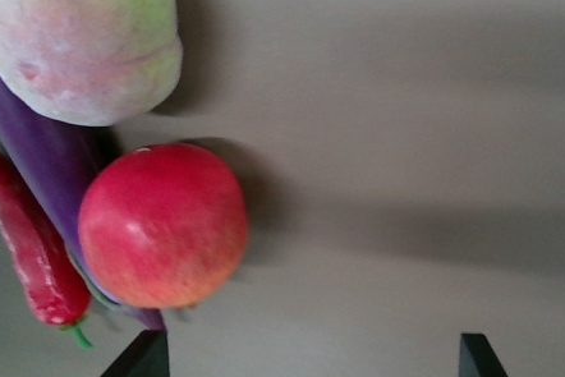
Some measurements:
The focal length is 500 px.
Question: need width of the pomegranate
I need it in inches. Leave out the unit.
Answer: 2.9

Question: what is distance of the chili to the camera
I need it in inches. Leave out the unit.
Answer: 11.1

Question: Give the pixel coordinates of the eggplant.
Answer: (15, 111)

